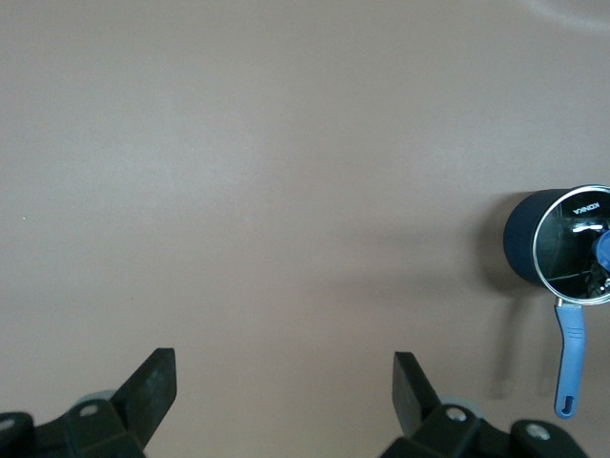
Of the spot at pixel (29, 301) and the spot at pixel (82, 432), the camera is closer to the spot at pixel (82, 432).
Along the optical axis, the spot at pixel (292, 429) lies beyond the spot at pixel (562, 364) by 9 cm.
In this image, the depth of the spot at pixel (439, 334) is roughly 62 cm.
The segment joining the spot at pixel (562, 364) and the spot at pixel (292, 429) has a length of 44 cm.
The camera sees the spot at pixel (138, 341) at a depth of 60 cm.
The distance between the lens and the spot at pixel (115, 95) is 56 cm.
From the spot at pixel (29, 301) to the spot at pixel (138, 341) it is 19 cm.
